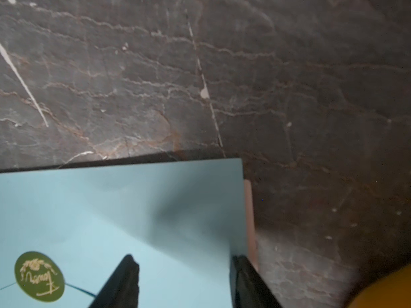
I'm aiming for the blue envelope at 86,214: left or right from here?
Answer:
left
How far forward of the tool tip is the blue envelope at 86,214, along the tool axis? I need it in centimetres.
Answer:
2.1
